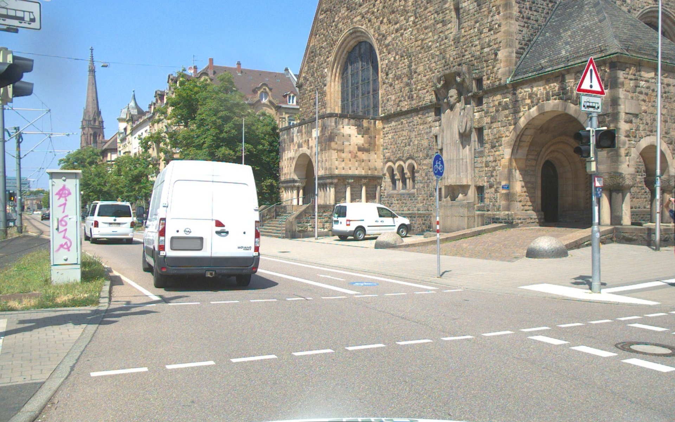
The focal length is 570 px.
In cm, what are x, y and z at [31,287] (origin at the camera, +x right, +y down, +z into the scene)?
(-573, 140, 1044)

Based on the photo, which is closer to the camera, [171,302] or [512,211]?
[171,302]

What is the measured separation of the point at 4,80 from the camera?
21.1ft

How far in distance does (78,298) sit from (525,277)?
32.5 ft

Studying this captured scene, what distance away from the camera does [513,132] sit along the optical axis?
84.0ft

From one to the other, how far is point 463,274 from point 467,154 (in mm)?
14392

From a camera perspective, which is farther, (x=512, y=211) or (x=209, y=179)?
(x=512, y=211)

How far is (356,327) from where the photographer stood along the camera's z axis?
25.8 ft

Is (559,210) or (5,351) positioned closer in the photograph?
(5,351)

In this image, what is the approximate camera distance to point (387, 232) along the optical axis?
24093 millimetres

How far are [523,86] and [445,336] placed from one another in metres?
20.0

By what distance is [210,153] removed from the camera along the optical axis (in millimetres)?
44426

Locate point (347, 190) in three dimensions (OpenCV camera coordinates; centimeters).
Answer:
(27, -98, 3378)

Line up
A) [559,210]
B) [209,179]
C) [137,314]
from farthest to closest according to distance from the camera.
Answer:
1. [559,210]
2. [209,179]
3. [137,314]

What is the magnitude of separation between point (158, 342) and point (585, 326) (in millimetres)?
5909

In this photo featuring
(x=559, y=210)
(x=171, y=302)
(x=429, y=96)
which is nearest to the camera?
(x=171, y=302)

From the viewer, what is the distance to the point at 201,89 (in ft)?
180

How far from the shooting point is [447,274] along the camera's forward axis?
14738 mm

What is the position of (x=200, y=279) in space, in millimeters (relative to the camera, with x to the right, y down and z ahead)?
(-2895, 1388, 11504)

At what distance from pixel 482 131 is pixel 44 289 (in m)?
22.2

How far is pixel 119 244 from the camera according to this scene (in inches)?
1073

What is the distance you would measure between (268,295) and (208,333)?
3.72 m

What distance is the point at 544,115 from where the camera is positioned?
24.3 metres
